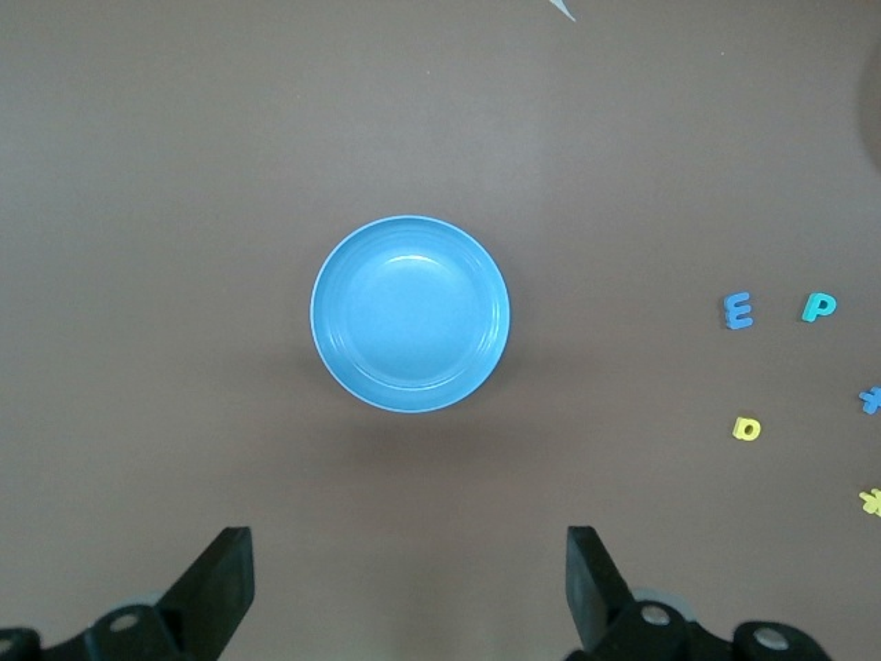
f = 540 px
> Across, is the blue plate at pixel <410, 310> bigger than 0.1 metres?
yes
> What depth does the camera see the blue plate at pixel <410, 310> at? No need to be exact.
0.55 metres
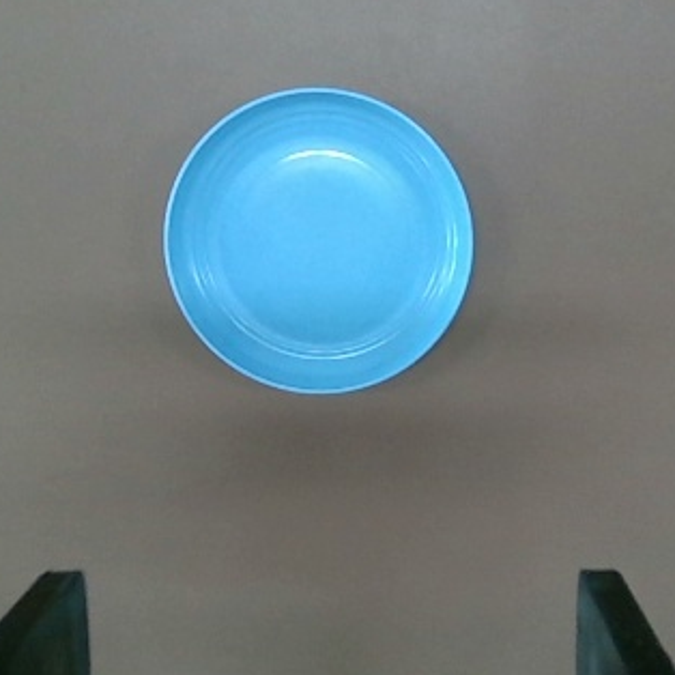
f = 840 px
> What depth does the camera see the blue plate at pixel <317, 216> at? No need to be exact.
0.55 metres
